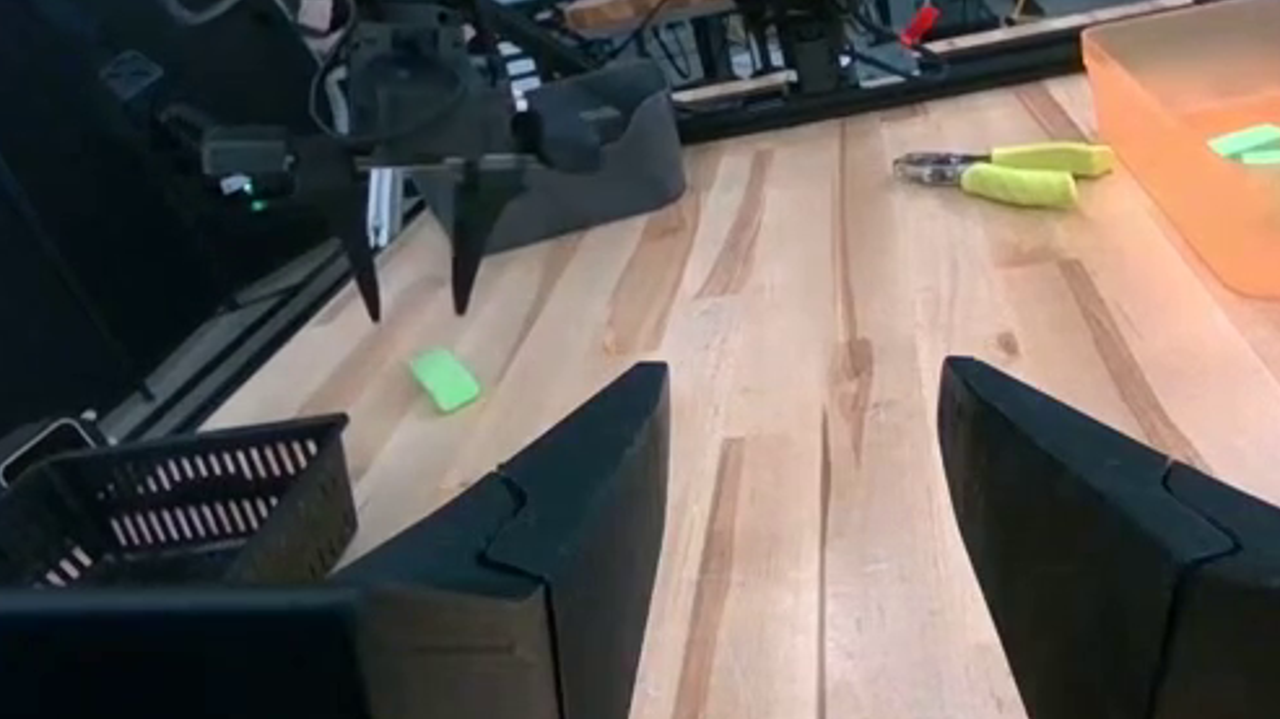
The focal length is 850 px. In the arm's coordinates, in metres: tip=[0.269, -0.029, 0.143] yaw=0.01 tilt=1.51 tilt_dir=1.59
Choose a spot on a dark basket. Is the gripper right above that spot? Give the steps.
Dark basket: at (211, 504)
Going straight down, the gripper lands: below the picture
Offset right in the picture: about -0.279 m
Offset up in the picture: about 0.202 m
Picture right, in the arm's axes = (cos(yaw), sin(yaw)) = (cos(0.01), sin(0.01)) = (1.000, 0.010)
Picture up, in the arm's axes = (-sin(yaw), cos(yaw)) = (-0.010, 1.000)
Move = offset right * picture right + offset up * picture up = -0.279 * (1.000, 0.010) + 0.202 * (-0.010, 1.000) = (-0.281, 0.199) m
New position = tip + move = (0.269, -0.029) + (-0.281, 0.199) = (-0.012, 0.170) m
Distance to move = sqrt((-0.281)^2 + 0.199^2) = 0.344 m
Lined up (within 0.02 m)? 0.344 >= 0.02, so no
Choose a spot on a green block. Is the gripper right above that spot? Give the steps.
Green block: at (447, 382)
Going straight down, the gripper lands: below the picture
Offset right in the picture: about -0.211 m
Offset up in the picture: about 0.307 m
Picture right, in the arm's axes = (cos(yaw), sin(yaw)) = (cos(0.01), sin(0.01)) = (1.000, 0.010)
Picture up, in the arm's axes = (-sin(yaw), cos(yaw)) = (-0.010, 1.000)
Move = offset right * picture right + offset up * picture up = -0.211 * (1.000, 0.010) + 0.307 * (-0.010, 1.000) = (-0.214, 0.305) m
New position = tip + move = (0.269, -0.029) + (-0.214, 0.305) = (0.055, 0.276) m
Distance to move = sqrt((-0.214)^2 + 0.305^2) = 0.373 m
Lined up (within 0.02 m)? 0.373 >= 0.02, so no
